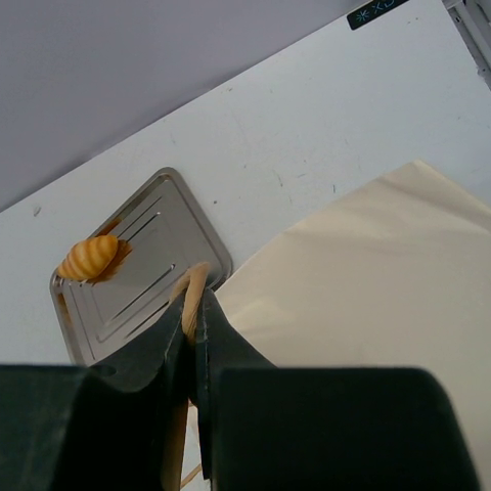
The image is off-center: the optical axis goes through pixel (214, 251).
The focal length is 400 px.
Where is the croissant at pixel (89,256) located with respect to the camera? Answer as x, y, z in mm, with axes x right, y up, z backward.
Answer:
[-220, -8, -708]
